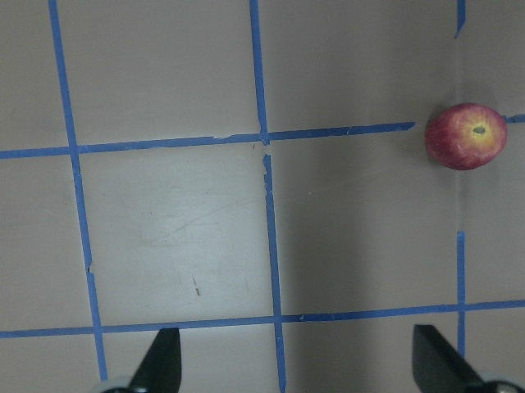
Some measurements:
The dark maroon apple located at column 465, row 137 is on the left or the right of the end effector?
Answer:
Right.
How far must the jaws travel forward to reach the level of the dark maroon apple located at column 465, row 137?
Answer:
26.2cm.
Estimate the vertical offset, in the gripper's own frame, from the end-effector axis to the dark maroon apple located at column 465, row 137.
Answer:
Up: 9.4cm.
